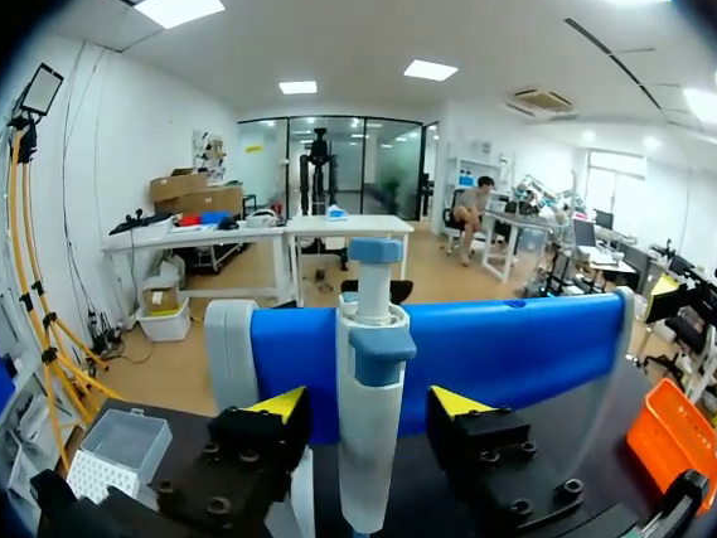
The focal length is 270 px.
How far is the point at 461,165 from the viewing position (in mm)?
3978

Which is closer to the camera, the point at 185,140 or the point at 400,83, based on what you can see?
the point at 185,140

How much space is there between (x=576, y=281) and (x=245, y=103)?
617.0 cm

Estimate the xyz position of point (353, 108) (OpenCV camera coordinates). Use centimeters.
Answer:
(-13.0, -338.4, 491.9)

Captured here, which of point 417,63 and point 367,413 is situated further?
point 417,63

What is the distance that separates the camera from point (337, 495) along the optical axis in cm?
23.2

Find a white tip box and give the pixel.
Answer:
[121,447]

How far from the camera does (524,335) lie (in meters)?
0.12

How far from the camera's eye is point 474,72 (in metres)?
2.50

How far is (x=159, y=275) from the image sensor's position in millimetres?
2241

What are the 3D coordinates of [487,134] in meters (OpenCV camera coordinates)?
(2.228, -2.439, 3.916)

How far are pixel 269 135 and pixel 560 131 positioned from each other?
6.03 metres

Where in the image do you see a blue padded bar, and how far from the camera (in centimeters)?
(480, 345), 12.0 centimeters

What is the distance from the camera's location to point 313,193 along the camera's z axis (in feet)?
9.62

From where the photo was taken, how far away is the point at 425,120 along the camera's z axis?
197.15 inches

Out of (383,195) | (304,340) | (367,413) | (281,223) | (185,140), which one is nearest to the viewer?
(367,413)

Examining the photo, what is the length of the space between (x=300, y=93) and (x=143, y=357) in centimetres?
476.3

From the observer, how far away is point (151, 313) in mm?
1517

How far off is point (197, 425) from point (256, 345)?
34.1 cm
